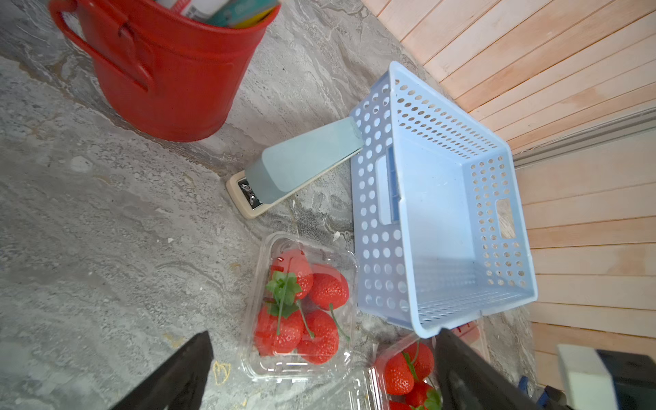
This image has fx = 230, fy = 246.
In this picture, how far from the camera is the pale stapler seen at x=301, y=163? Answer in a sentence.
The camera depth at the pale stapler seen at x=301, y=163 is 17.7 centimetres.

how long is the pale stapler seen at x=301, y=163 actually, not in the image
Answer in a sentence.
Along its longest axis, the pale stapler seen at x=301, y=163 measures 14.1 centimetres.

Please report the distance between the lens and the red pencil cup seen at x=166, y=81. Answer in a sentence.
From the viewpoint of this photo, the red pencil cup seen at x=166, y=81 is 12.3 centimetres away.

